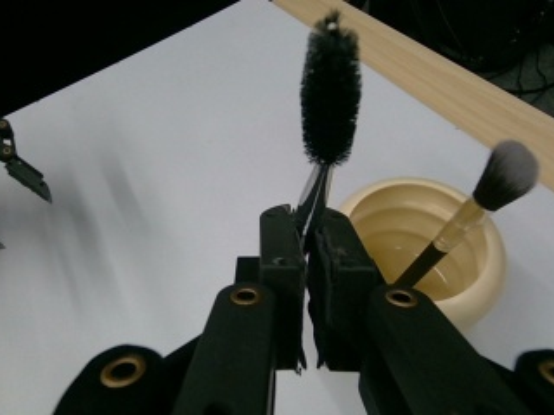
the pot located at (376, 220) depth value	267 millimeters
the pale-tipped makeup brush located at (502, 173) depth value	180 millimeters
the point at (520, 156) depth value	177 millimeters
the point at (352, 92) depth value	82 millimeters
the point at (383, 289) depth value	75 millimeters
